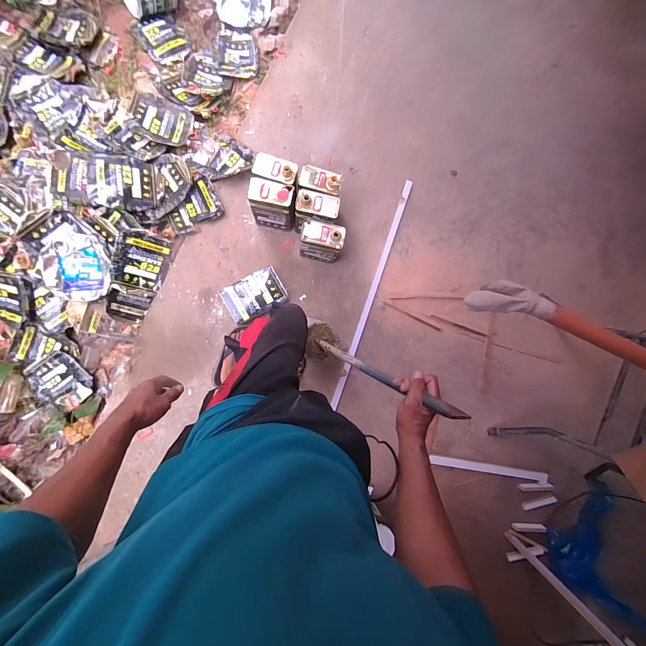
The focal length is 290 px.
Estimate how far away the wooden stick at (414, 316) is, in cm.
144.1
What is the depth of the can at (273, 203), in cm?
124.4
